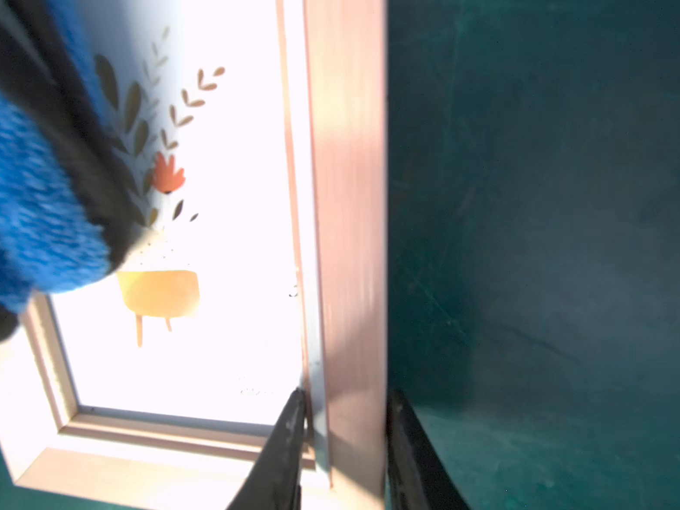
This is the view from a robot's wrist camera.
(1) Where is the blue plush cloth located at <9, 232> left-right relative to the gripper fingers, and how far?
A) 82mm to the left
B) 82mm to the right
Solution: A
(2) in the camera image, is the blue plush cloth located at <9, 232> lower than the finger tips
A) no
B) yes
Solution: A
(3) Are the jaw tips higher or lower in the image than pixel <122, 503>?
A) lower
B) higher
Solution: B
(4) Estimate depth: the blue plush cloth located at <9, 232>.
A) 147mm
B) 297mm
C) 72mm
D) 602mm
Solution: C
